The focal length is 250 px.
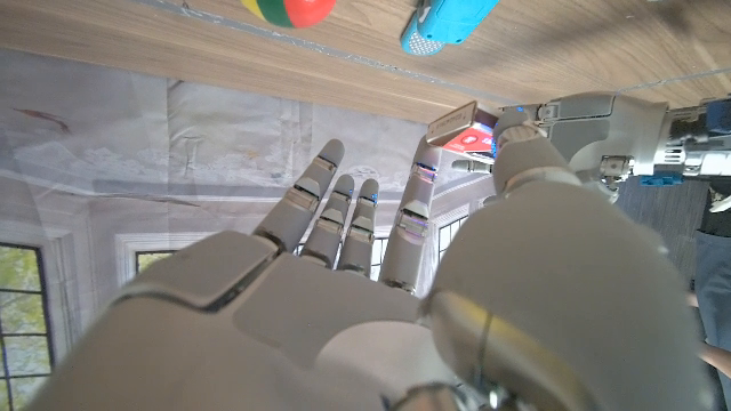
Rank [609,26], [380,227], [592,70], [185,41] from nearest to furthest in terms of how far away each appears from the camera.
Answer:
1. [609,26]
2. [185,41]
3. [592,70]
4. [380,227]

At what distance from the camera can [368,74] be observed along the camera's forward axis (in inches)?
15.57

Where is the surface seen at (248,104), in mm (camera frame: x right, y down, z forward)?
(-244, -204, 510)

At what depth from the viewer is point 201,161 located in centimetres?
47.9

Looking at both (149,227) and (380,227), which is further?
(380,227)

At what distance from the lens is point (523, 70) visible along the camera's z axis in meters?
0.36

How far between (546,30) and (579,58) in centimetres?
9.9

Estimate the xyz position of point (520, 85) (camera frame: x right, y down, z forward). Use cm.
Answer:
(24.6, -19.6, 41.6)

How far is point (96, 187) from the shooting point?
0.41 metres

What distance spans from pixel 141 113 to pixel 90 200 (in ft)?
0.50

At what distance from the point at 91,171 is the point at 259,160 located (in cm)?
25.3

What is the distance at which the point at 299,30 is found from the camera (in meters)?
0.28

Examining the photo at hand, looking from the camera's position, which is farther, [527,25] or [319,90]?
[319,90]

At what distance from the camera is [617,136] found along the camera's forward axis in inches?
9.82

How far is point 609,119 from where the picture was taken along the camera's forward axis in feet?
0.81

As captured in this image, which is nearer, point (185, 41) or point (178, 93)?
point (185, 41)

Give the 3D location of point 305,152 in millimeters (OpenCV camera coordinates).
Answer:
(-145, -129, 571)

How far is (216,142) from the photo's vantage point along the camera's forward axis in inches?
19.23

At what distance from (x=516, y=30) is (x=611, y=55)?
14.5 cm

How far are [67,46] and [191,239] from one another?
0.30 metres

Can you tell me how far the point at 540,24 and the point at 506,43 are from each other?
1.66 inches

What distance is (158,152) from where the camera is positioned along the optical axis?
44.8cm

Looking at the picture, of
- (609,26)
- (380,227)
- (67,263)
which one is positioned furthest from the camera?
(380,227)
